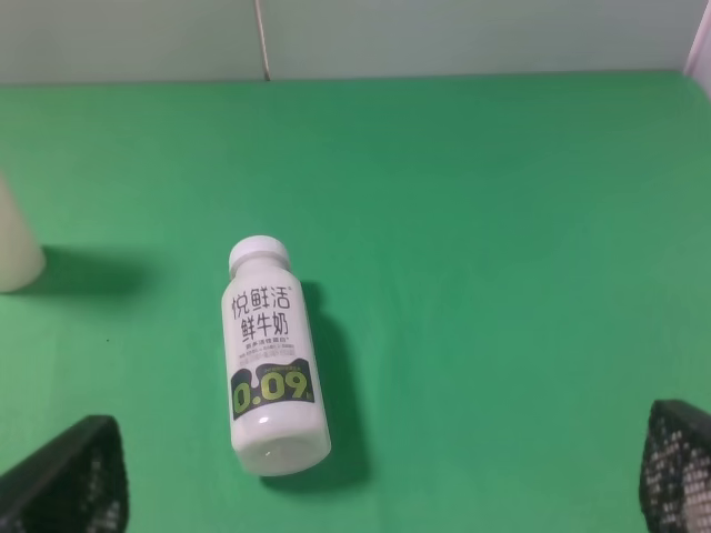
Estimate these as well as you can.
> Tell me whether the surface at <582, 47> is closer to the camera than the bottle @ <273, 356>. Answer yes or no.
no
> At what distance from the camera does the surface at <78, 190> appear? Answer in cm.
about 56.0 cm
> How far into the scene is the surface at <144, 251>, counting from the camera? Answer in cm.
about 51.2 cm
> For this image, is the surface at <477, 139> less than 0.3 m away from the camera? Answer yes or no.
no
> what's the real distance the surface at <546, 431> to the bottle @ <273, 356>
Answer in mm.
about 170 mm
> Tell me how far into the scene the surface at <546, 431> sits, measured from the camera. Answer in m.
about 0.408 m
